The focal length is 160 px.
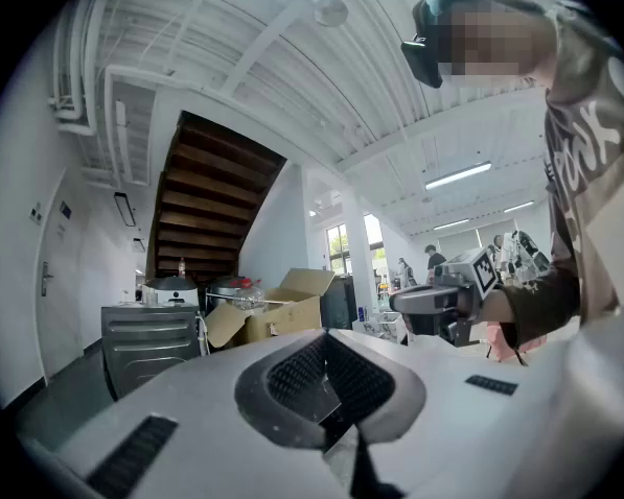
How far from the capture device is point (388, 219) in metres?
3.842

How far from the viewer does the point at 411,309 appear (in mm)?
208

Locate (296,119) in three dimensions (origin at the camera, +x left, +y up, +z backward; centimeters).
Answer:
(19.3, 144.2, -146.7)

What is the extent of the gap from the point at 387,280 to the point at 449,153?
360.7 cm

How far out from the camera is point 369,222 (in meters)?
4.578

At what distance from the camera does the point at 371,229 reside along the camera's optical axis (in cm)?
451.9

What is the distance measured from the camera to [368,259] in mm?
2095

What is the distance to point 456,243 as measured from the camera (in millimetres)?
4654

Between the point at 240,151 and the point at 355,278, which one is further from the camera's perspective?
the point at 355,278

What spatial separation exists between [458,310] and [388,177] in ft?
9.649

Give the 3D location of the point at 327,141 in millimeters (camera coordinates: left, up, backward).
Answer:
(-184, 1389, -1790)

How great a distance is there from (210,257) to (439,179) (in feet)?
12.749

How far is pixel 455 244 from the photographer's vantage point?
468.3 cm

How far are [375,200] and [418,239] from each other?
138.05 inches

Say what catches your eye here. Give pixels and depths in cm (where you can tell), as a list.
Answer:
- grey cabinet (147, 347)
- open cardboard box (274, 312): 92.1 cm

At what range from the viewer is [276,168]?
6.277 feet

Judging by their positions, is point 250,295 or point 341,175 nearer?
point 250,295

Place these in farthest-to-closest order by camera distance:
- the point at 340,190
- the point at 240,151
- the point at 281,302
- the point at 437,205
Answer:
the point at 437,205 > the point at 340,190 > the point at 240,151 > the point at 281,302
